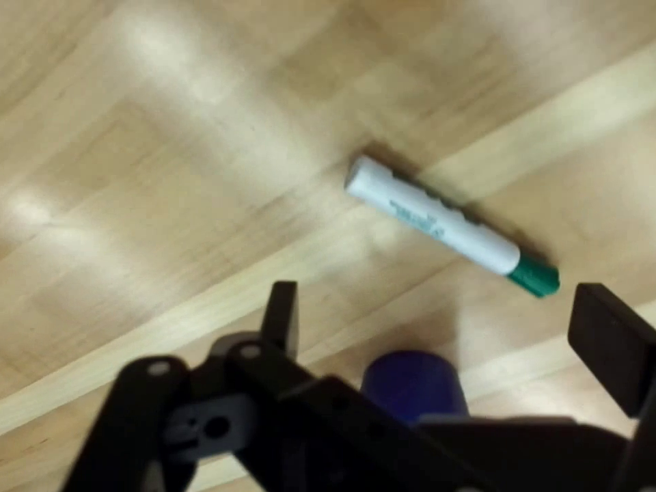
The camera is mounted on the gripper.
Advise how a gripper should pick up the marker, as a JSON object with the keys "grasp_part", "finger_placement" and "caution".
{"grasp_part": "middle of the white barrel", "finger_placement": "one finger on each long side, closing across the barrel", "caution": "avoid pulling on the green cap, and grip firmly enough that it doesn't roll"}

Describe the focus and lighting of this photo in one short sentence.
The photo is somewhat soft and blurry, with bright, glossy reflections on the left side.

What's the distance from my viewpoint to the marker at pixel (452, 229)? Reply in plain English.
From the lens, the marker at pixel (452, 229) is about 0.237 m away.

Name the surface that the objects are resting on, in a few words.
A light wooden surface

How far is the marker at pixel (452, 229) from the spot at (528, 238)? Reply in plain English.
A string stretched from the marker at pixel (452, 229) to the spot at (528, 238) would measure 0.047 m.

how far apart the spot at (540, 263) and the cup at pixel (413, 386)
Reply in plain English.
The spot at (540, 263) and the cup at pixel (413, 386) are 0.096 m apart.

